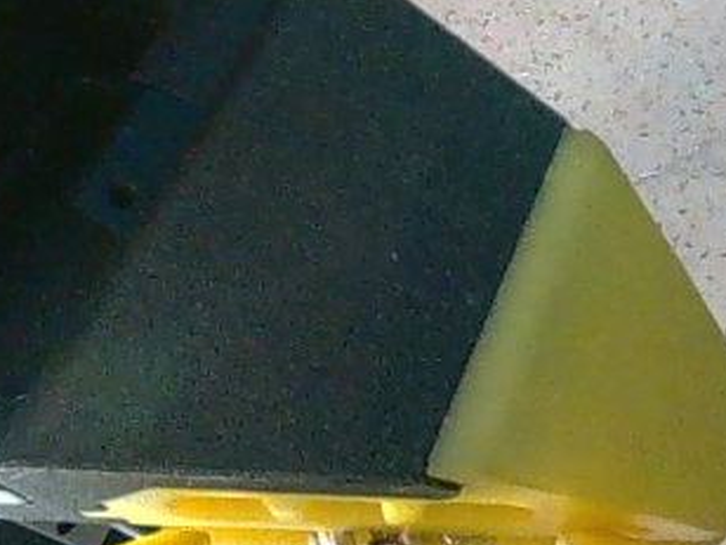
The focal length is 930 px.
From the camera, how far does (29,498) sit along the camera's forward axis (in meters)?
0.081

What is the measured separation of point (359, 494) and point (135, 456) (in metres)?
0.018

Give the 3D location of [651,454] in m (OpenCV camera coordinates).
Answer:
(0.026, 0.016, 0.084)

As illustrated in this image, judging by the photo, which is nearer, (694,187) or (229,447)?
(229,447)

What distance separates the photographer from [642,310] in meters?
0.085

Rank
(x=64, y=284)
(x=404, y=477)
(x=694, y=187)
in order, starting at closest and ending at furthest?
(x=404, y=477) < (x=64, y=284) < (x=694, y=187)

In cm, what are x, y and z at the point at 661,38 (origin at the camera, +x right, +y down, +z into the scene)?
(9.9, -7.8, 30.3)

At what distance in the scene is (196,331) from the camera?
7.7 centimetres

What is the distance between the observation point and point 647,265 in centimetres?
8.5

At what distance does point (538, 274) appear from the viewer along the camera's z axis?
0.258 feet

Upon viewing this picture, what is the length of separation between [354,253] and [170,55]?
33 mm

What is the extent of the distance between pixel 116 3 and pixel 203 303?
38mm

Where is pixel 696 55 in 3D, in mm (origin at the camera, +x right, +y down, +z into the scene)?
(107, -69, 291)

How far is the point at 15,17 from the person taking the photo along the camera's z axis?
0.087 m

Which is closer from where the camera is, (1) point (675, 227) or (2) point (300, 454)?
(2) point (300, 454)

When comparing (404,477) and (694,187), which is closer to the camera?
(404,477)

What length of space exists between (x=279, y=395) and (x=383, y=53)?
1.36 inches

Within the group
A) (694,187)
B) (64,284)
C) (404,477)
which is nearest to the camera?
(404,477)

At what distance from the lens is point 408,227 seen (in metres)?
0.081

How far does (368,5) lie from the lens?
0.293ft

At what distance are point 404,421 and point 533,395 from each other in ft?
0.036

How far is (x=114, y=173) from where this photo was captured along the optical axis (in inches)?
3.56

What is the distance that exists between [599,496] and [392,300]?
24 mm
